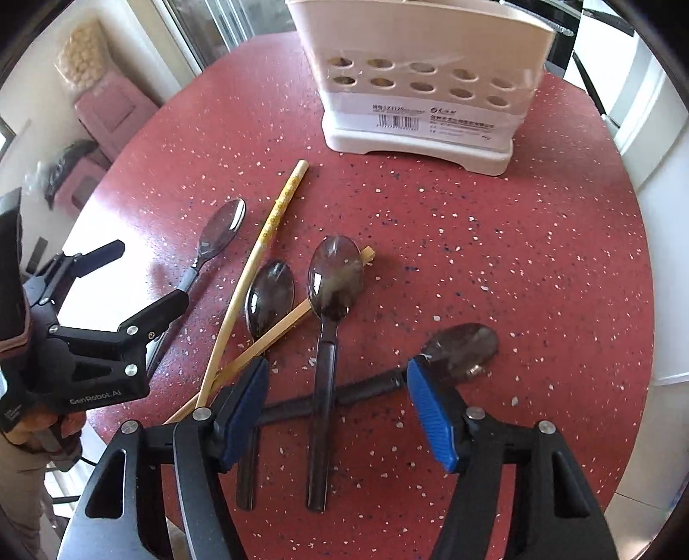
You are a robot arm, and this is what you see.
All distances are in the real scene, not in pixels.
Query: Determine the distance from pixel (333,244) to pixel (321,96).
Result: 11.1 centimetres
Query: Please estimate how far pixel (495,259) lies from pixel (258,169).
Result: 19.6 centimetres
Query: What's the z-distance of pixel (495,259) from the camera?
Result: 14.7 centimetres
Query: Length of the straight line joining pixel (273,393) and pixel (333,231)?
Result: 10.8 centimetres
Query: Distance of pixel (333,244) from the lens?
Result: 15.2 centimetres
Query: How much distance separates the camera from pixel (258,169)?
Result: 20.2 centimetres
